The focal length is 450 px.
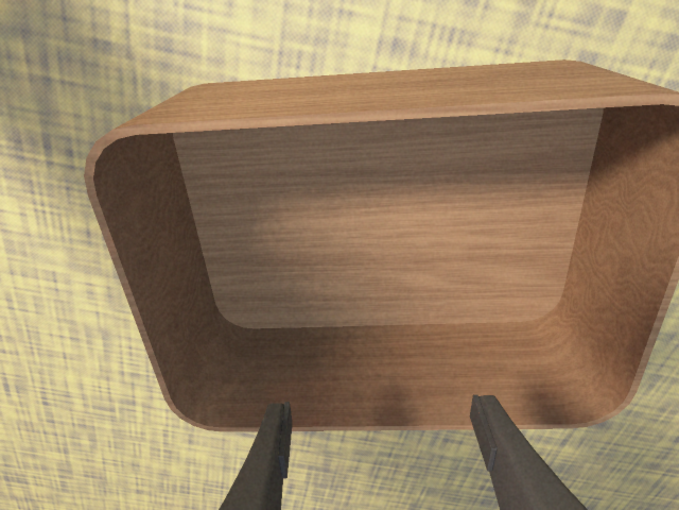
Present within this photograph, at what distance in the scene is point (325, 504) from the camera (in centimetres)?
38.6

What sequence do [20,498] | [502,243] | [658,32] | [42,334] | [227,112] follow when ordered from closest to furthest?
[227,112] < [658,32] < [502,243] < [42,334] < [20,498]

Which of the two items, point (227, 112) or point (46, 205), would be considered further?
point (46, 205)

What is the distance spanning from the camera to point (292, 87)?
0.188m

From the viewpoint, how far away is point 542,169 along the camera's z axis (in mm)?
226

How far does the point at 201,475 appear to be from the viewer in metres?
0.373

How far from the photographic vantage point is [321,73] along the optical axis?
8.28 inches

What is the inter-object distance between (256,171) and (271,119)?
0.091 meters

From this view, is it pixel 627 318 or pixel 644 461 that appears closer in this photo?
pixel 627 318

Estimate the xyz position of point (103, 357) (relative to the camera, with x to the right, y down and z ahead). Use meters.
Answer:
(-0.163, 0.071, 0.309)

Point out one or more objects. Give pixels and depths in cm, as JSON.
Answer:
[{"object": "bin", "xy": [398, 243], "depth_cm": 25.1}]

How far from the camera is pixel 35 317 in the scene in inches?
11.55

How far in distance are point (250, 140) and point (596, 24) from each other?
16.5cm

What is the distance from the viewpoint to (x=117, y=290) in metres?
0.280

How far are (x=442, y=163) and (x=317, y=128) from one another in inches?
2.57

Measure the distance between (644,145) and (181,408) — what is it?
236 millimetres

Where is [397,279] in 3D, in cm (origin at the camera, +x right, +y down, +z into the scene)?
(3.4, 1.5, 26.3)

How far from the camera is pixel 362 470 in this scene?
0.360 metres
